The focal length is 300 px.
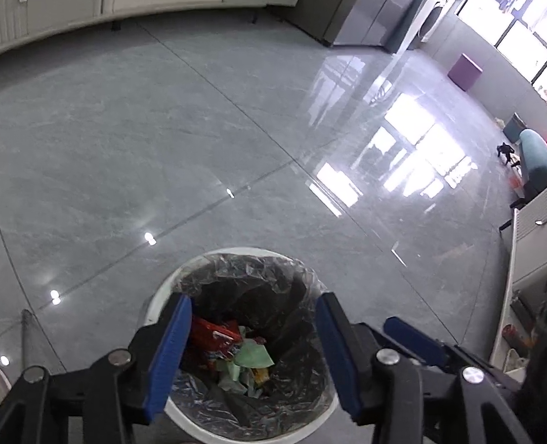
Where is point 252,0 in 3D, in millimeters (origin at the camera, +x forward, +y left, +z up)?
(1281, 91, 1163)

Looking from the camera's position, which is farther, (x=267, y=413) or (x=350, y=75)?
(x=350, y=75)

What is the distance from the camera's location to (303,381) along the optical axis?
353mm

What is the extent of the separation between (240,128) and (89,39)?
2.623 ft

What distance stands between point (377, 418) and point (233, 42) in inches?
59.04

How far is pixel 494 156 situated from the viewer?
77.72 inches

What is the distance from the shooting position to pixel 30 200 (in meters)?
0.54

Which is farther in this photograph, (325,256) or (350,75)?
(350,75)

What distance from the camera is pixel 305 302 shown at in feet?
1.19

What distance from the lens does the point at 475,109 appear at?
259.0 centimetres

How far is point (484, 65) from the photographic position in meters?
2.62

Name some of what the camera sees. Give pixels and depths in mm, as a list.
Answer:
- floor (159,164): 734 mm
- grey translucent bag (258,277): 345 mm

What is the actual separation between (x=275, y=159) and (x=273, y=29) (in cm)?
111.5

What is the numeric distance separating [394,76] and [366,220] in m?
1.49

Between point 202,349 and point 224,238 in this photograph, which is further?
point 224,238

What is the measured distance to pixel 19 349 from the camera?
1.256 ft

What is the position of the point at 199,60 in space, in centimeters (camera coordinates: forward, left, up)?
(106.0, 28.6, 64.1)

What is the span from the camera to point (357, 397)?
0.241 ft
